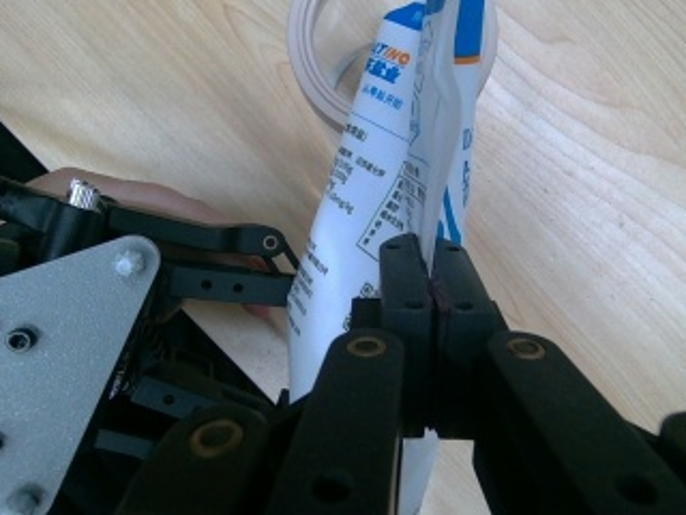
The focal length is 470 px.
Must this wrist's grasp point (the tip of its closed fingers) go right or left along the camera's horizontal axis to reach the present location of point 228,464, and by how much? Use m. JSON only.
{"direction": "left", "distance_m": 0.030}

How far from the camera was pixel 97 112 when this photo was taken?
0.281 metres

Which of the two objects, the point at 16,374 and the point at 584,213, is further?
the point at 584,213

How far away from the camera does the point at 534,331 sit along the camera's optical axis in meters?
0.258

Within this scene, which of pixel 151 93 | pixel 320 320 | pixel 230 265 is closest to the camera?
pixel 320 320

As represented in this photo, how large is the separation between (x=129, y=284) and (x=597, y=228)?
0.241m

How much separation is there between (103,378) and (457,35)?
0.372 feet

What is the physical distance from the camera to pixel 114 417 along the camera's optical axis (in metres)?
0.158

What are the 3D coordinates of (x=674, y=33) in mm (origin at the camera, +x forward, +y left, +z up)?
(249, -189, 128)

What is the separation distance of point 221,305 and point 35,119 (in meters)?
0.154

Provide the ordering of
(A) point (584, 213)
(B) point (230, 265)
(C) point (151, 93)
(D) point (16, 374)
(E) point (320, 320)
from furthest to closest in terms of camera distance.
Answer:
(C) point (151, 93) → (A) point (584, 213) → (B) point (230, 265) → (E) point (320, 320) → (D) point (16, 374)

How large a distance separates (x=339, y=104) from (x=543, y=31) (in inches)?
6.21

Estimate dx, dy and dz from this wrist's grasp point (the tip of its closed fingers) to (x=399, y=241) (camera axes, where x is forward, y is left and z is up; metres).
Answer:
(0.011, 0.002, 0.011)

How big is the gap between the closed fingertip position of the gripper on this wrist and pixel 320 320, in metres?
0.043

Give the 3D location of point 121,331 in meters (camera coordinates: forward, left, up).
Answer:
(0.116, 0.053, -0.018)

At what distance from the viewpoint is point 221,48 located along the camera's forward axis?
273 millimetres

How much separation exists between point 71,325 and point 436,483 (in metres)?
0.225

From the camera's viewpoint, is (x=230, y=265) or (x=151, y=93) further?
(x=151, y=93)

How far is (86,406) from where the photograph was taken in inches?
4.37

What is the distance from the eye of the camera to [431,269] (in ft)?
0.327

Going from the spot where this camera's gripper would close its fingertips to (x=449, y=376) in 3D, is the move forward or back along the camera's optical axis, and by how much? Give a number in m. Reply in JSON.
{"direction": "back", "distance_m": 0.030}

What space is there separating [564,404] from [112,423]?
0.482ft

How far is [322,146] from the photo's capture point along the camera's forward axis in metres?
0.268

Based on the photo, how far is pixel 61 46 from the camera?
28.2 cm

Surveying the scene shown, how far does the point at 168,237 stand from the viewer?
154mm

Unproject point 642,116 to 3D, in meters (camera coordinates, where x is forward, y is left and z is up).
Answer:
(0.252, -0.171, 0.080)

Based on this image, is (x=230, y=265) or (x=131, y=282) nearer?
(x=131, y=282)
